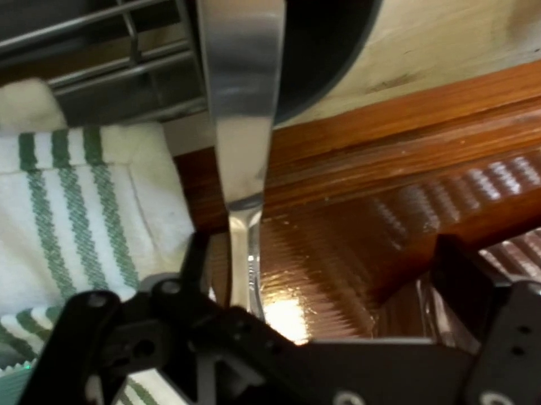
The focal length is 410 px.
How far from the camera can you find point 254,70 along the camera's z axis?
4.38 inches

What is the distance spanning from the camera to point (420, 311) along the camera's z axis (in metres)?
0.182

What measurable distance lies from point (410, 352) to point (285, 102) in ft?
0.253

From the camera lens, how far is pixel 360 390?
75 millimetres

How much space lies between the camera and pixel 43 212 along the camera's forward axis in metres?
0.145

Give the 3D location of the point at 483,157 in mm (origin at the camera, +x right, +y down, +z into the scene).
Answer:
(82, -18, 167)

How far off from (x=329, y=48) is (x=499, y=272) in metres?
0.086

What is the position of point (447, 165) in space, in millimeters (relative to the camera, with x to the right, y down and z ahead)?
(68, -15, 167)

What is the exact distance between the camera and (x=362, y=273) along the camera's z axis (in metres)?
0.200

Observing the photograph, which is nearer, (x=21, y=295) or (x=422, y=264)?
(x=21, y=295)

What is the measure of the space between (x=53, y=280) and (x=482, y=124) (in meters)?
0.175

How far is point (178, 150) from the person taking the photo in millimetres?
162

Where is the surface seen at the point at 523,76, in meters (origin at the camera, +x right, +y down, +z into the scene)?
(0.101, -0.050, 0.174)

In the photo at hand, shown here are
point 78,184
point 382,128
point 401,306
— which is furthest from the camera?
point 401,306

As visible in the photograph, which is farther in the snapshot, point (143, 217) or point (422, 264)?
point (422, 264)

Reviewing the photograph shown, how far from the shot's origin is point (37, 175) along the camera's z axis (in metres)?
0.144

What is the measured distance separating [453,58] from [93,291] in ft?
1.009

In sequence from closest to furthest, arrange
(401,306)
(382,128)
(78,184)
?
(78,184) < (382,128) < (401,306)

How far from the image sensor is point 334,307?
0.217 meters

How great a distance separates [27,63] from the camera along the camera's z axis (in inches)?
8.00

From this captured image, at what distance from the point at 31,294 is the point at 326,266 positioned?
0.402 ft

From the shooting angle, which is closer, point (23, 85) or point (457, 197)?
point (23, 85)

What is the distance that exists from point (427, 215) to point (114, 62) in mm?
163
